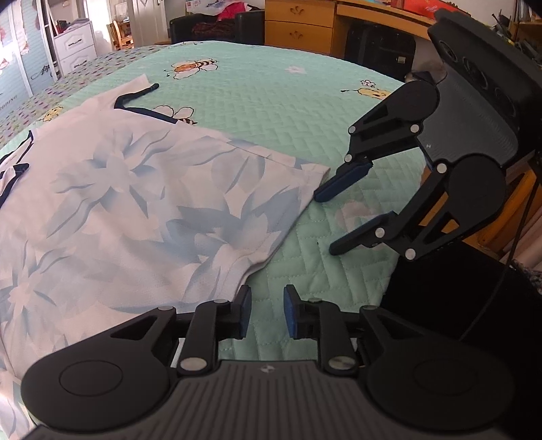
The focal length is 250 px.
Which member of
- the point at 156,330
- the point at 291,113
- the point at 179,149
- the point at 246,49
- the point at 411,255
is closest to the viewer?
the point at 156,330

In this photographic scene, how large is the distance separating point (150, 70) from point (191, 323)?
0.728 metres

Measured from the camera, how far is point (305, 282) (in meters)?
0.180

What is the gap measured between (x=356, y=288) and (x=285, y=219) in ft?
0.267

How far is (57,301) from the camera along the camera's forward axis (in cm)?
15.9

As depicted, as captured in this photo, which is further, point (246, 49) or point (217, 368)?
point (246, 49)

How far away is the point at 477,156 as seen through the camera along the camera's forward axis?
0.109 m

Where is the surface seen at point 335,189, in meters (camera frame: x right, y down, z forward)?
(0.058, -0.034, 0.206)

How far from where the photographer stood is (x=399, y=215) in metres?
0.147

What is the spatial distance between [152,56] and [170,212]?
815 millimetres

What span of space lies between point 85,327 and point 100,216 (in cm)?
11.7

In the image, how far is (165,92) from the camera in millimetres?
417

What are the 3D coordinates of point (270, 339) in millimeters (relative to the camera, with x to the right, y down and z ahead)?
(2, 73, 155)

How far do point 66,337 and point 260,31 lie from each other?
143.9cm

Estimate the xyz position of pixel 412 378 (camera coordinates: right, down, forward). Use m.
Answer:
(0.035, 0.036, 0.045)

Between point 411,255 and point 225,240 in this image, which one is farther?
point 225,240

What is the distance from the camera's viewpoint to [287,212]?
0.215 meters

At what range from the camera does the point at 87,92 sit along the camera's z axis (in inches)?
20.31

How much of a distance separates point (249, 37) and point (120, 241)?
131.6 cm

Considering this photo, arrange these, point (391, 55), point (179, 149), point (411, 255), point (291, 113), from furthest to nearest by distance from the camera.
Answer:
point (391, 55), point (291, 113), point (179, 149), point (411, 255)

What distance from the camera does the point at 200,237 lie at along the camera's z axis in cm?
20.2

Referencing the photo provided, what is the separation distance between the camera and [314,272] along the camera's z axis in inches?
7.31

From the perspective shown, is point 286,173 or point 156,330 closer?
point 156,330
